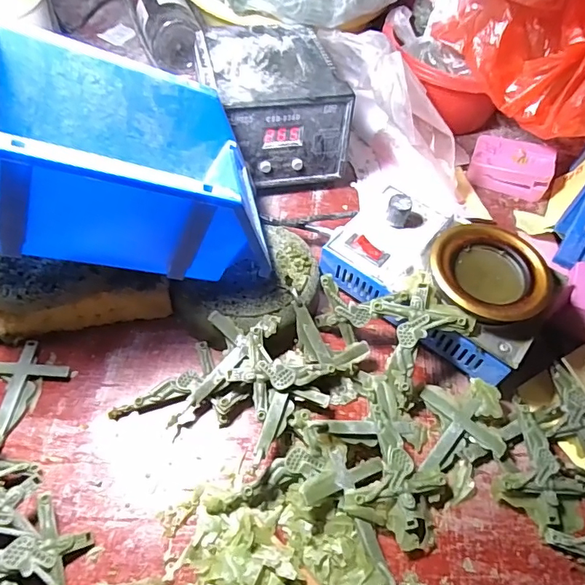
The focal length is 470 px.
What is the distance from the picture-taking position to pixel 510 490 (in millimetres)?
281

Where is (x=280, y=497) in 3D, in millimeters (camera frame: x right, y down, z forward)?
(-7, 121, 279)

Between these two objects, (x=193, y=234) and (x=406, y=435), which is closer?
(x=193, y=234)

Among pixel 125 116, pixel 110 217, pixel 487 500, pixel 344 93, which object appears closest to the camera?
pixel 110 217

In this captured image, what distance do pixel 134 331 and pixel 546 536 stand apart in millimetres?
292

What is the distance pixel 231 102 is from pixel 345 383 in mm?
219

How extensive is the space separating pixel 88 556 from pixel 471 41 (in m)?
0.465

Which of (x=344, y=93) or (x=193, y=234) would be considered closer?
(x=193, y=234)

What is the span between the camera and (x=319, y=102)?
1.193 feet

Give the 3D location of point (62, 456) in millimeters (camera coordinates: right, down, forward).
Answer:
(-140, 99, 286)

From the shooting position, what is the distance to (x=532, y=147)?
1.453ft

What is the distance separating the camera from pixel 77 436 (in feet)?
0.967

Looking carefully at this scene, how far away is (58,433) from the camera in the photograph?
0.966 feet

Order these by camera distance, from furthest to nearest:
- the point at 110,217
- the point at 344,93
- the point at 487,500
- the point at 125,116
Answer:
1. the point at 344,93
2. the point at 125,116
3. the point at 487,500
4. the point at 110,217

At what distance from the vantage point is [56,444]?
29.0 cm

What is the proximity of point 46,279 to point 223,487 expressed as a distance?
16.5 centimetres

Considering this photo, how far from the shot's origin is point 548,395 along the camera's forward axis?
0.329 meters

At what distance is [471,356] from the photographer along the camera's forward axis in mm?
313

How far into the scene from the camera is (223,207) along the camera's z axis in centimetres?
25.5

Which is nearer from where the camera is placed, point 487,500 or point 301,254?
point 487,500

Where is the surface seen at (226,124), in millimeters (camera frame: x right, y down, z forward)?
(-48, -123, 345)

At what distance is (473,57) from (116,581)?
455mm

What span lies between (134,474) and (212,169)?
0.222 meters
